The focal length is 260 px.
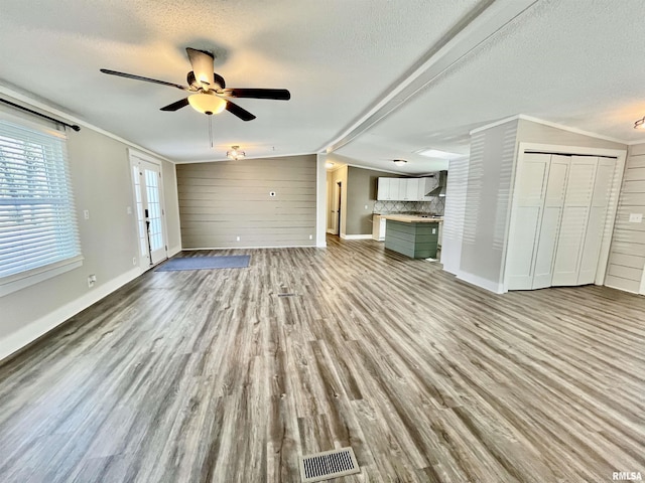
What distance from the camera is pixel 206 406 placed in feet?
5.83

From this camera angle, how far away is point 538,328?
2910 millimetres

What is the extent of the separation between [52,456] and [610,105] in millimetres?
5681

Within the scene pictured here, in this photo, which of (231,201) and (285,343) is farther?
(231,201)

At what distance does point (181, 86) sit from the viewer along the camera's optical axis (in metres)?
2.02

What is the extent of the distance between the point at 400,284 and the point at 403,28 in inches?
137

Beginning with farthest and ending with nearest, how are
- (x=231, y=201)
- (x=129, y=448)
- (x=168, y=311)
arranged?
(x=231, y=201), (x=168, y=311), (x=129, y=448)

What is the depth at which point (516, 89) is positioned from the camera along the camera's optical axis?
108 inches

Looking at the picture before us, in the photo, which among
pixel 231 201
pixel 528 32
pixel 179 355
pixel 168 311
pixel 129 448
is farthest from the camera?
pixel 231 201

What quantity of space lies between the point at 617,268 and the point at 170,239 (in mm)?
8853

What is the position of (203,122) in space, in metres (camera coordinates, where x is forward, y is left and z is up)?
(3.74, 1.70, 1.70)

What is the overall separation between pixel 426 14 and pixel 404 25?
0.50ft

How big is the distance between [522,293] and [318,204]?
5.25 metres

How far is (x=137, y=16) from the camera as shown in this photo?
5.29 feet

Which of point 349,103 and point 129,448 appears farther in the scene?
point 349,103

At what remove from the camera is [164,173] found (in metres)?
6.24

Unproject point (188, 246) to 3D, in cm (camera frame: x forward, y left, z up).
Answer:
(727, 370, -13)

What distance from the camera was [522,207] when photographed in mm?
3844

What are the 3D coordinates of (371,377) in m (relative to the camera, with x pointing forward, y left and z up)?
(2.08, -0.39, -1.08)

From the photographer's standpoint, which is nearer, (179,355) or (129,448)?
(129,448)

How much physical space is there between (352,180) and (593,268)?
6.60 metres

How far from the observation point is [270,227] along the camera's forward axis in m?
7.65

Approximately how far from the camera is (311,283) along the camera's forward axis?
447 centimetres
